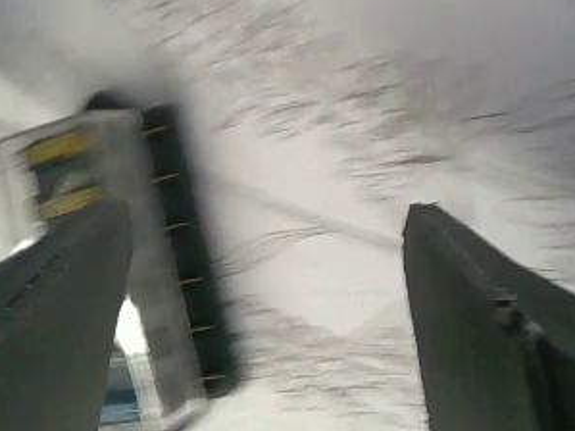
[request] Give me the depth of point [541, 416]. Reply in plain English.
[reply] Point [541, 416] has a depth from the camera of 0.077 m.
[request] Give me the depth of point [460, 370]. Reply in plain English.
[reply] Point [460, 370] has a depth from the camera of 0.108 m.
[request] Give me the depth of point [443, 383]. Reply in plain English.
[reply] Point [443, 383] has a depth from the camera of 0.121 m.
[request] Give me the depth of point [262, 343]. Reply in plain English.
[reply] Point [262, 343] has a depth from the camera of 0.247 m.
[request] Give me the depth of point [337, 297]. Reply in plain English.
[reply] Point [337, 297] has a depth from the camera of 0.238 m.
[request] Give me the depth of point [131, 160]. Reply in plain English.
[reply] Point [131, 160] has a depth from the camera of 0.241 m.
